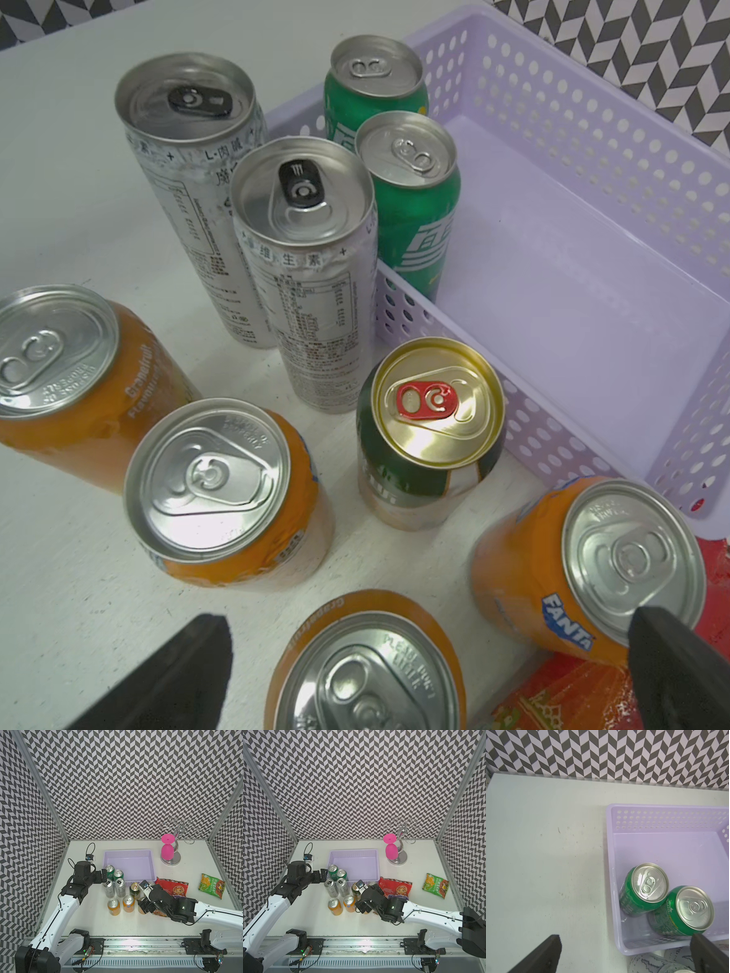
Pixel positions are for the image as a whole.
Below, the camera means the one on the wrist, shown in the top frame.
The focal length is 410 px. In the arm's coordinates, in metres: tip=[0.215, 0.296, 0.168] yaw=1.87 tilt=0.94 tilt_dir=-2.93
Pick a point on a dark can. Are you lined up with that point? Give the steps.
Dark can: at (428, 436)
Going straight down, the gripper lands at: (373, 617)
Gap right in the image: about 0.012 m
Gap up in the image: about 0.059 m
Image right, in the arm's axes = (cos(yaw), sin(yaw)) = (cos(1.87), sin(1.87)) = (-0.295, 0.956)
Image up, in the arm's axes = (-sin(yaw), cos(yaw)) = (-0.956, -0.295)
Move = gap right * image right + gap up * image up = 0.012 * (-0.295, 0.956) + 0.059 * (-0.956, -0.295) = (-0.060, -0.006) m
Target = tip + move = (0.215, 0.296) + (-0.060, -0.006) = (0.155, 0.290) m
Distance to move = sqrt((-0.060)^2 + (-0.006)^2) = 0.060 m
Lined up (within 0.02 m)? 0.060 >= 0.02, so no
